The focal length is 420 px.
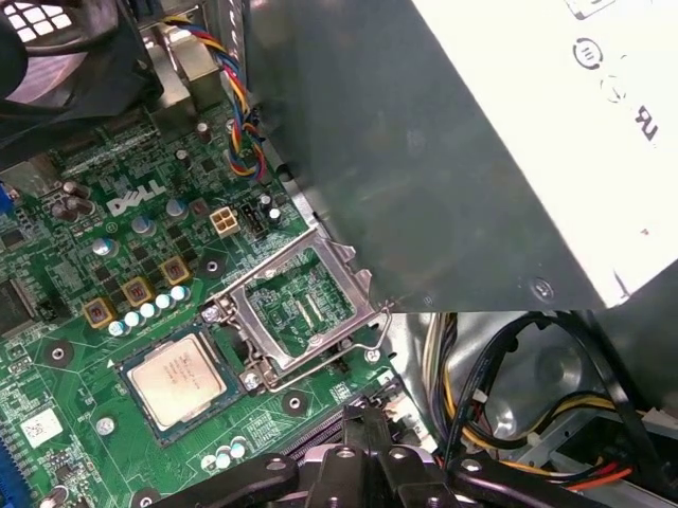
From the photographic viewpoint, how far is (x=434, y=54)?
0.076 metres

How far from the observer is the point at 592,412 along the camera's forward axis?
22.7cm

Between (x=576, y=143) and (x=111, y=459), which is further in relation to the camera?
(x=111, y=459)

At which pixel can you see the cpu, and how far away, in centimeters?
[185, 376], 18.4 centimeters

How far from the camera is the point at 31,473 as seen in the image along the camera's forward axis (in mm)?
174

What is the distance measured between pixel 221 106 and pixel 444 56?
16.2 centimetres

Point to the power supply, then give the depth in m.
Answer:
(478, 139), 0.078 m

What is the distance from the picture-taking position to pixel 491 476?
95 millimetres

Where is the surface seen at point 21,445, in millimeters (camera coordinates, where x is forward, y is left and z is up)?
(175, 134, -78)

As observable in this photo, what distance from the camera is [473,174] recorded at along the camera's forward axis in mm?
85

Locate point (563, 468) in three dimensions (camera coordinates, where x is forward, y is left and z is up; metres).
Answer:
(0.212, -0.115, -0.107)

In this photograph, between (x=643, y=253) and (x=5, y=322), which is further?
(x=5, y=322)

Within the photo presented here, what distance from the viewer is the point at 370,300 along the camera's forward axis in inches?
7.26

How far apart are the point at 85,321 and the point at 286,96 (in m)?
0.132

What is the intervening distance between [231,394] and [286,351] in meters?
0.031

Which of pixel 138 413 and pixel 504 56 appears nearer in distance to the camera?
pixel 504 56

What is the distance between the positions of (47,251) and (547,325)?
10.15 inches

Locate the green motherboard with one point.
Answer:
[63, 318]

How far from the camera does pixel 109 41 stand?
12.8 cm

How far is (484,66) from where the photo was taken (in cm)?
7.4
